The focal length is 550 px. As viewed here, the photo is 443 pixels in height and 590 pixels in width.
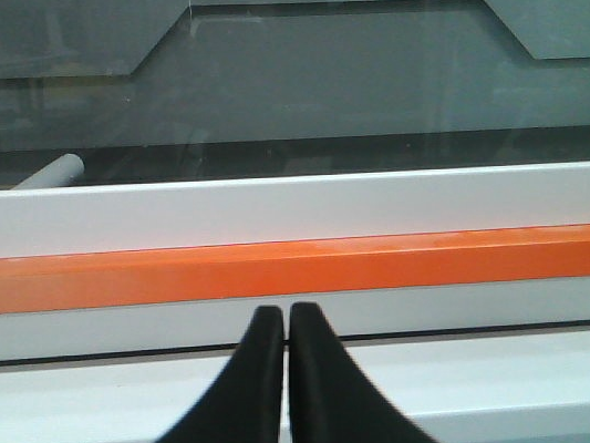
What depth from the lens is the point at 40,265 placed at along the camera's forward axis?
29.0cm

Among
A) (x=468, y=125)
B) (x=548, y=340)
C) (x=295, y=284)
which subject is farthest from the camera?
(x=468, y=125)

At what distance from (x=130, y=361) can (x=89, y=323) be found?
3.3 cm

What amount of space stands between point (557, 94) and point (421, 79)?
0.266 meters

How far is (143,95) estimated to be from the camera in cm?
96.7

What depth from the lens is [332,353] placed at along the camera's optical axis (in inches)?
3.72

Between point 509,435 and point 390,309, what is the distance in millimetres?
88

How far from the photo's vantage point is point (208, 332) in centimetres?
32.2

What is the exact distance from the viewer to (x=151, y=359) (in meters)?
0.324

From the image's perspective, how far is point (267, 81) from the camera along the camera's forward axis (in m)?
0.979

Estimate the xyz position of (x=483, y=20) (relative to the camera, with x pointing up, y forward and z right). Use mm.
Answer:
(358, 976, 334)

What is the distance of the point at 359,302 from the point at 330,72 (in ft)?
2.404

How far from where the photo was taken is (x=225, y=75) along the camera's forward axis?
3.158 ft

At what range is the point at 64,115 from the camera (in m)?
0.968

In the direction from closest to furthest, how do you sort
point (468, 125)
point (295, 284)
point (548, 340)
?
point (295, 284) < point (548, 340) < point (468, 125)

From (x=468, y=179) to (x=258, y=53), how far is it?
72.5cm

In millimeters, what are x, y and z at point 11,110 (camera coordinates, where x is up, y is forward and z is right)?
(196, 956, -497)

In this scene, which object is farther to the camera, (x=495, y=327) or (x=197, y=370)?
(x=495, y=327)

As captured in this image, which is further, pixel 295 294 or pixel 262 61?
pixel 262 61

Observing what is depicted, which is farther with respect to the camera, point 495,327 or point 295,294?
point 495,327

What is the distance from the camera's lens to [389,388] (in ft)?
0.969

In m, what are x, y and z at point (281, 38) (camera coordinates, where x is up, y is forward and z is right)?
(0.322, 0.955, -0.023)

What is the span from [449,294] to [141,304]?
179 millimetres
